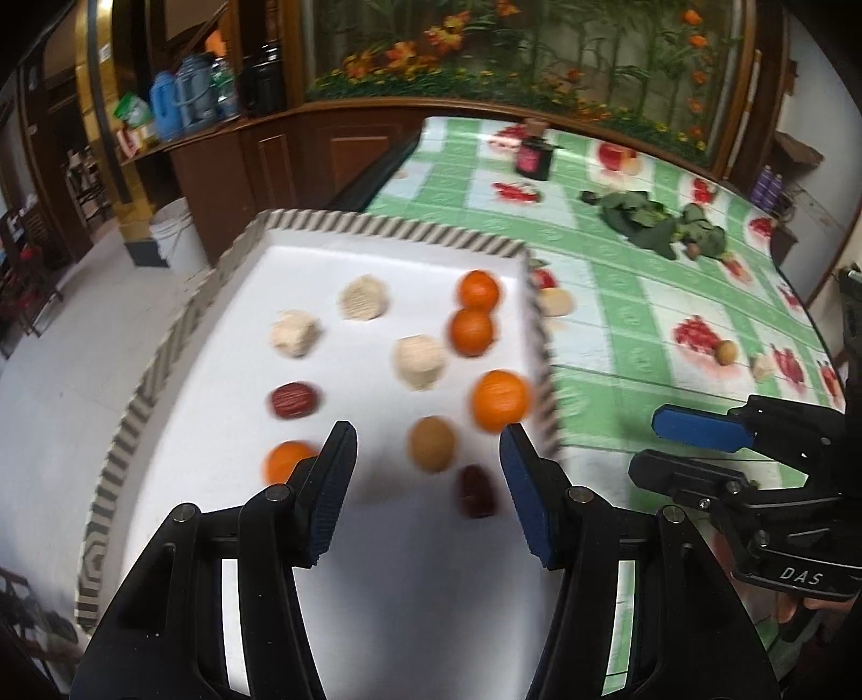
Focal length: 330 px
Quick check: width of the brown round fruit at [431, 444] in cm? 2.3
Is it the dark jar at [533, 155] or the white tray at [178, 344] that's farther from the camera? dark jar
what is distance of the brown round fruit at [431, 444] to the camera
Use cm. 15.0
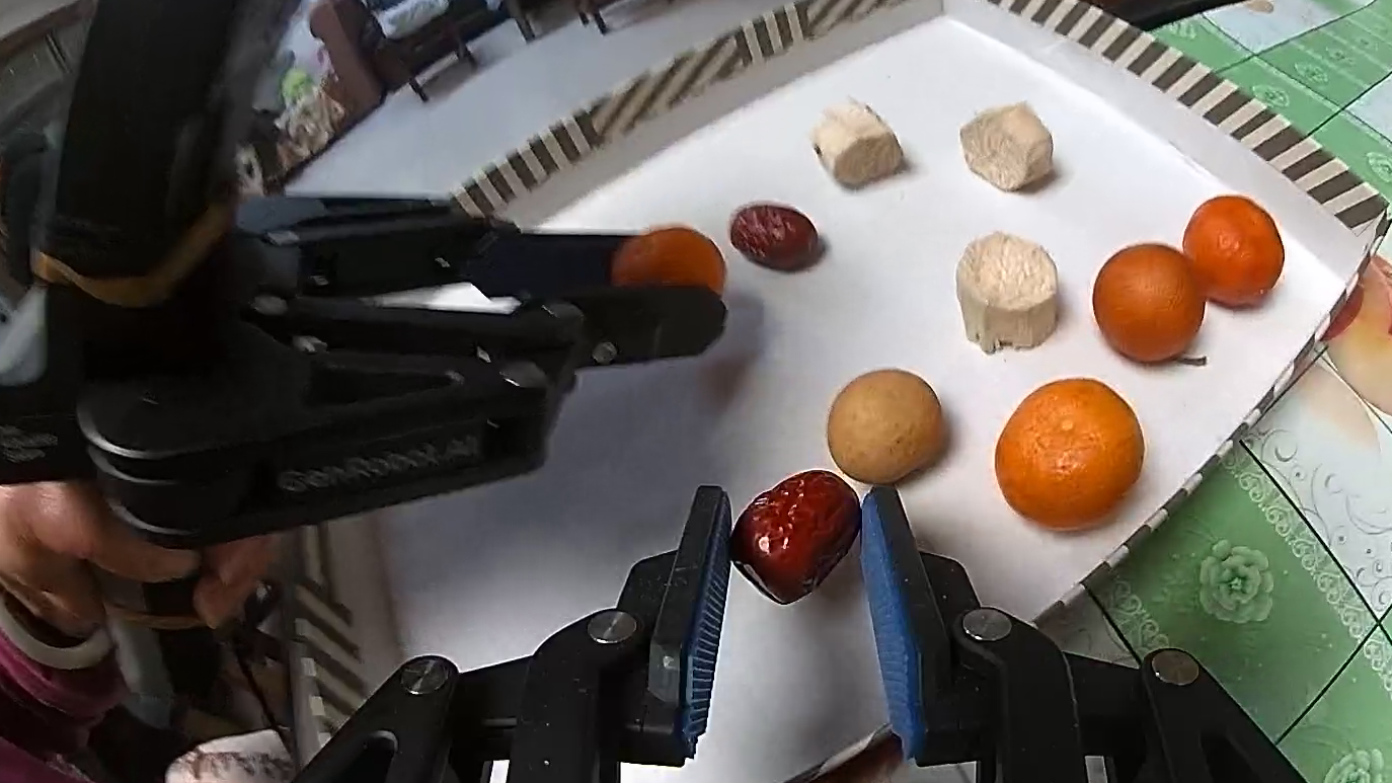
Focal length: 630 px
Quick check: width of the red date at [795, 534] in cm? 2.7
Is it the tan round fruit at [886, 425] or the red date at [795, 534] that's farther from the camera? tan round fruit
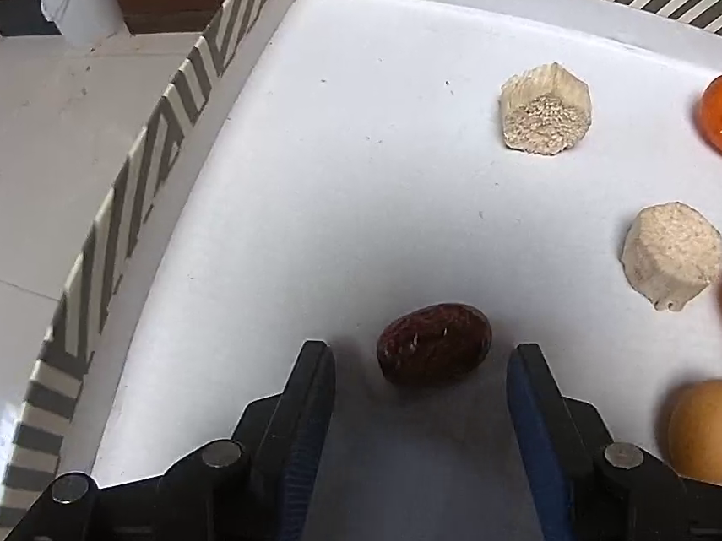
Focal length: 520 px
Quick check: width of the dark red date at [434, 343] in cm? 2.0
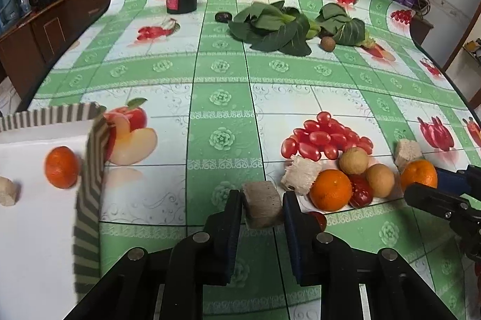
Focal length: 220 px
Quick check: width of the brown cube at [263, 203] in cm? 2.0
